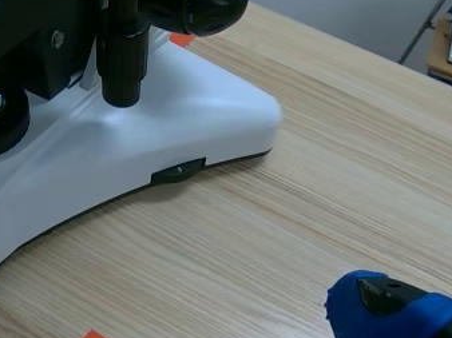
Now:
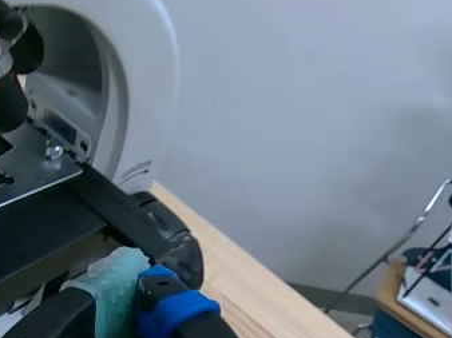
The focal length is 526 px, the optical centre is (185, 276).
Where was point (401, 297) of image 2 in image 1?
out of view
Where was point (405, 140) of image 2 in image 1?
out of view
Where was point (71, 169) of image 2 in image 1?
out of view
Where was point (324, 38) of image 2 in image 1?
out of view
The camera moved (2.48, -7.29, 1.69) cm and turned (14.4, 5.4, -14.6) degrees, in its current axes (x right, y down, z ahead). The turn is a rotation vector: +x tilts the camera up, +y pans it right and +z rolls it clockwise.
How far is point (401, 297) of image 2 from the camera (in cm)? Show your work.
Same point in image 1: out of view, so can't triangulate
Depth by eye ≈ 107.0 cm
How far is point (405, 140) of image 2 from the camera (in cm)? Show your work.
Same point in image 1: out of view, so can't triangulate
Depth by eye ≈ 124.2 cm
